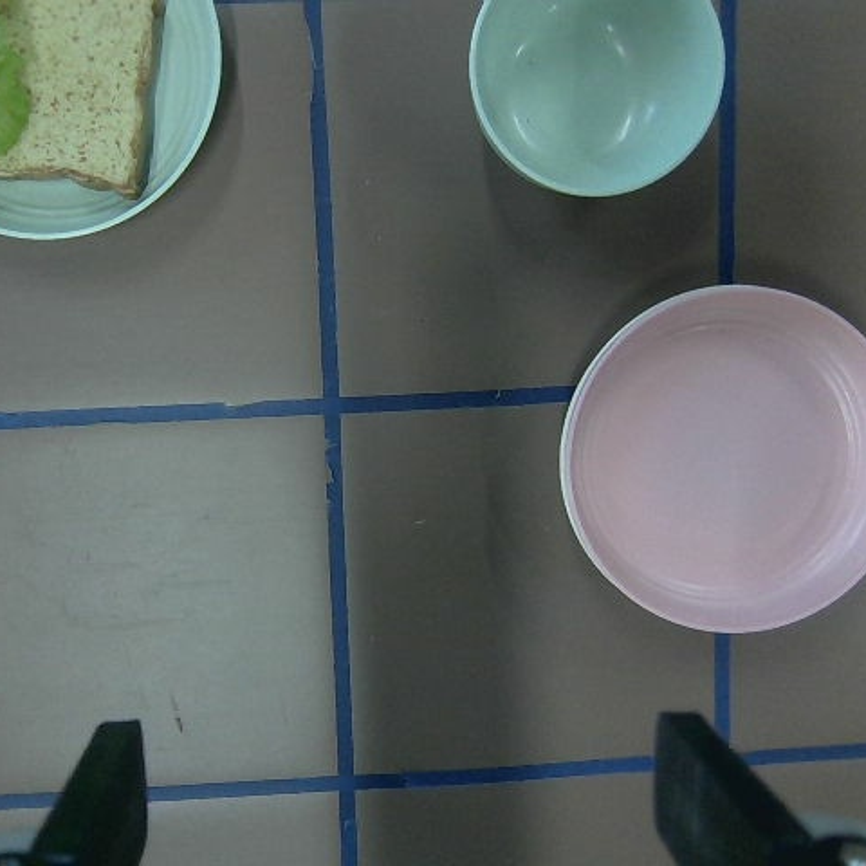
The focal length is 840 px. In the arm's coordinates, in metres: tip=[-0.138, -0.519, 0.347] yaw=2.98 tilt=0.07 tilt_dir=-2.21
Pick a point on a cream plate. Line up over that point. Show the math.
Cream plate: at (18, 208)
Where the gripper would land: (336, 503)
Error right in the image ~ -0.178 m
Error up in the image ~ 0.177 m
Image right, in the arm's axes = (cos(yaw), sin(yaw)) = (cos(2.98), sin(2.98)) = (-0.987, 0.161)
Image up, in the arm's axes = (-sin(yaw), cos(yaw)) = (-0.161, -0.987)
Move = error right * image right + error up * image up = -0.178 * (-0.987, 0.161) + 0.177 * (-0.161, -0.987) = (0.147, -0.203) m
Goal = tip + move = (-0.138, -0.519) + (0.147, -0.203) = (0.009, -0.722) m
Length of the move = sqrt(0.147**2 + (-0.203)**2) = 0.251 m
Lined up already (within 0.02 m)? 0.251 >= 0.02, so no
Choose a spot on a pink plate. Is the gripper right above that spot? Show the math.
Pink plate: at (731, 441)
Where the gripper would land: (336, 503)
Error right in the image ~ 0.240 m
Error up in the image ~ 0.033 m
Image right, in the arm's axes = (cos(yaw), sin(yaw)) = (cos(2.98), sin(2.98)) = (-0.987, 0.161)
Image up, in the arm's axes = (-sin(yaw), cos(yaw)) = (-0.161, -0.987)
Move = error right * image right + error up * image up = 0.240 * (-0.987, 0.161) + 0.033 * (-0.161, -0.987) = (-0.242, 0.006) m
Goal = tip + move = (-0.138, -0.519) + (-0.242, 0.006) = (-0.380, -0.513) m
Length of the move = sqrt((-0.242)**2 + 0.006**2) = 0.242 m
Lined up (within 0.02 m)? 0.242 >= 0.02, so no
